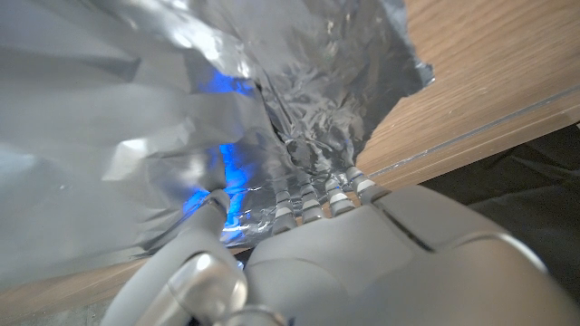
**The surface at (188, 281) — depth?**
The surface at (188, 281) sits about 52 mm away.

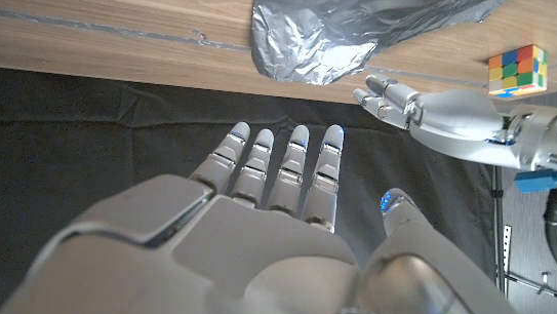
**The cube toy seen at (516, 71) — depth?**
The cube toy seen at (516, 71) sits about 329 mm away.

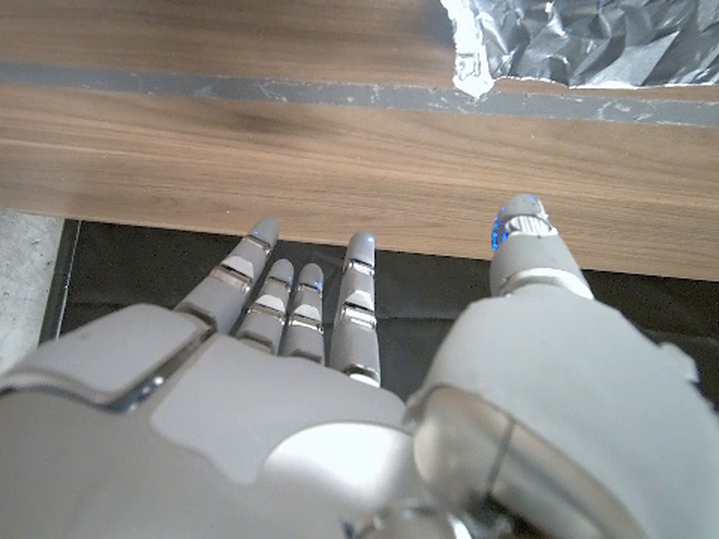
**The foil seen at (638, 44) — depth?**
The foil seen at (638, 44) sits about 180 mm away.

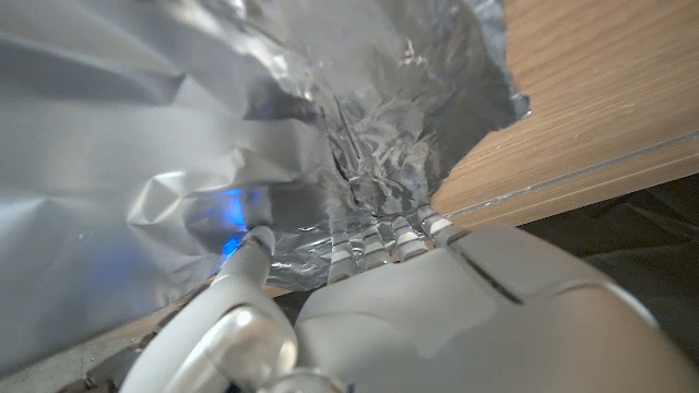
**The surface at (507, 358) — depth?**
The surface at (507, 358) sits about 49 mm away.

